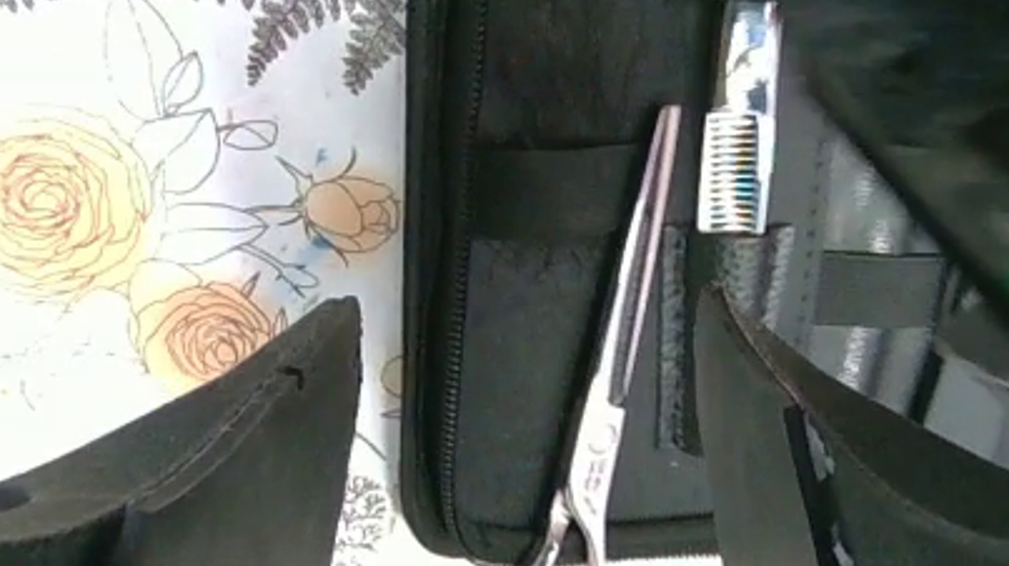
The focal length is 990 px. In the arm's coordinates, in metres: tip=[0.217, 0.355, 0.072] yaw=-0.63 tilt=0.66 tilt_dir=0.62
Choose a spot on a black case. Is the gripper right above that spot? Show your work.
Black case: at (554, 21)
Spot straight below the gripper: (475, 235)
Offset right in the image: about 0.016 m
Offset up in the image: about 0.041 m
Image right, in the arm's axes = (cos(yaw), sin(yaw)) = (cos(-0.63), sin(-0.63)) = (0.808, -0.589)
Image up, in the arm's axes = (-sin(yaw), cos(yaw)) = (0.589, 0.808)
Move = offset right * image right + offset up * image up = 0.016 * (0.808, -0.589) + 0.041 * (0.589, 0.808) = (0.037, 0.024) m
Target = tip + move = (0.217, 0.355) + (0.037, 0.024) = (0.254, 0.379) m
Distance to move = sqrt(0.037^2 + 0.024^2) = 0.044 m
Lined up (within 0.02 m)? 0.044 >= 0.02, so no
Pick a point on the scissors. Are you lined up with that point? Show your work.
Scissors: at (594, 452)
Spot straight below the gripper: (475, 235)
Offset right in the image: about 0.026 m
Offset up in the image: about -0.052 m
Image right, in the arm's axes = (cos(yaw), sin(yaw)) = (cos(-0.63), sin(-0.63)) = (0.808, -0.589)
Image up, in the arm's axes = (-sin(yaw), cos(yaw)) = (0.589, 0.808)
Move = offset right * image right + offset up * image up = 0.026 * (0.808, -0.589) + (-0.052) * (0.589, 0.808) = (-0.010, -0.057) m
Target = tip + move = (0.217, 0.355) + (-0.010, -0.057) = (0.207, 0.298) m
Distance to move = sqrt((-0.010)^2 + (-0.057)^2) = 0.058 m
Lined up (within 0.02 m)? 0.058 >= 0.02, so no
